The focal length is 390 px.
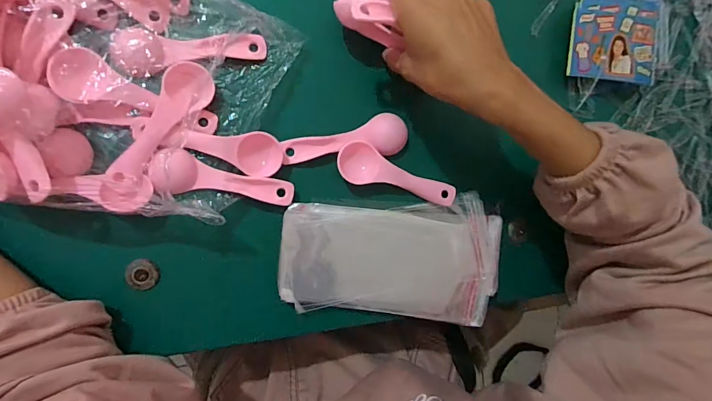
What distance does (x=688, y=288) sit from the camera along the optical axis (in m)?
0.269

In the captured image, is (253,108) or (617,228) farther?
(253,108)

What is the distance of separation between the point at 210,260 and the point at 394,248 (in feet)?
0.532

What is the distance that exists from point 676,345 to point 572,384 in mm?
84

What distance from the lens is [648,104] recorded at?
16.03 inches

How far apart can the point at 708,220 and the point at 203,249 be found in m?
0.530

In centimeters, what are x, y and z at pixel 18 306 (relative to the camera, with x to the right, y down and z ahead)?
(-22.6, 7.1, 26.3)

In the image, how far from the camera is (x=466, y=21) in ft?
0.846

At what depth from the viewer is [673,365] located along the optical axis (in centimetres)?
24.4

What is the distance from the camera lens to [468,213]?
355 mm

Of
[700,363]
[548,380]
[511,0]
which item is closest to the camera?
[700,363]

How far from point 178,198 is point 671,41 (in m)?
0.504

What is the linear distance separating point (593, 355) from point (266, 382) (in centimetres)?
31.7

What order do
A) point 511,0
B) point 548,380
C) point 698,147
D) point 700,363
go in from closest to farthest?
point 700,363 → point 548,380 → point 511,0 → point 698,147

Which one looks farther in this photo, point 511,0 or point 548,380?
point 511,0

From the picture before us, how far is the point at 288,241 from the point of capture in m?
0.326

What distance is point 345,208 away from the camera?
0.342 metres

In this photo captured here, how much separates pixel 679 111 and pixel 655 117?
0.107 ft

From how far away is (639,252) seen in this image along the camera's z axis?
287mm

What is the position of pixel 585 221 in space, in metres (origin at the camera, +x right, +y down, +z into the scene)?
(0.167, 0.015, 0.286)

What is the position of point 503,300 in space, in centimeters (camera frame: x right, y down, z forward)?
(20.9, 14.2, 55.6)

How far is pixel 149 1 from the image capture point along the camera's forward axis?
11.61 inches
